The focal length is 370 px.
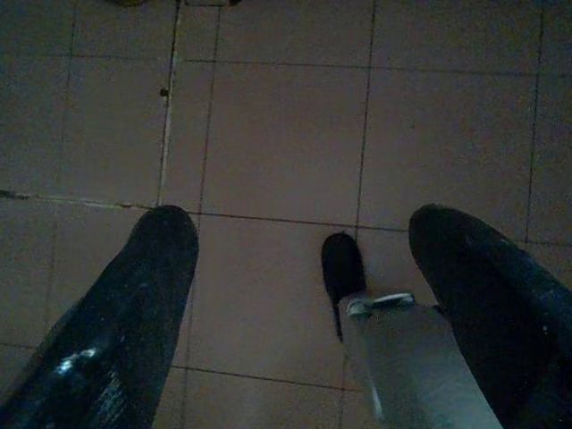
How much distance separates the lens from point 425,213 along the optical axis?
0.100 metres

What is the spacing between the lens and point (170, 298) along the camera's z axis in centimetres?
7.8

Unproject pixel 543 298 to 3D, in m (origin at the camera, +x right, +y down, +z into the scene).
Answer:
(0.042, 0.014, 0.060)

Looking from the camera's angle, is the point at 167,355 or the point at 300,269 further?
the point at 300,269

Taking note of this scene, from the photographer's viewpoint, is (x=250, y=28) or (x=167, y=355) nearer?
(x=167, y=355)

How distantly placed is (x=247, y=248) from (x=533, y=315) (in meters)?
0.630

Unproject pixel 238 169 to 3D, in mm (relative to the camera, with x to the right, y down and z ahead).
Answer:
(-95, -83, 679)

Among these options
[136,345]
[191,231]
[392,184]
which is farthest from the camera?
[392,184]

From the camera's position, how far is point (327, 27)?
0.668 metres

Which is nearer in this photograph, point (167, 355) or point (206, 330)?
point (167, 355)

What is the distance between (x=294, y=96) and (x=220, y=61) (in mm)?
157

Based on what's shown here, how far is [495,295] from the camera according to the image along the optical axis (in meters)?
0.068

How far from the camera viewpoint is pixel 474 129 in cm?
64.3

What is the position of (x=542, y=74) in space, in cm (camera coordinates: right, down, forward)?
(44.5, -24.6, 63.7)

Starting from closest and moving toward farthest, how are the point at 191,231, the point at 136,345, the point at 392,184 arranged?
the point at 136,345
the point at 191,231
the point at 392,184

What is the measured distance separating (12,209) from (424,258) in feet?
2.805

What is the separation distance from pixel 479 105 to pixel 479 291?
0.679 m

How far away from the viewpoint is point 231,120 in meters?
0.680

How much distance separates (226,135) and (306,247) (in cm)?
25.5

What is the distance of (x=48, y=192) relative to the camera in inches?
27.84

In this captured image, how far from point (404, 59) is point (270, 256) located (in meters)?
0.433

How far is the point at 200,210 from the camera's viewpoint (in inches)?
26.98

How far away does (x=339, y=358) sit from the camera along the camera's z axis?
0.656 metres
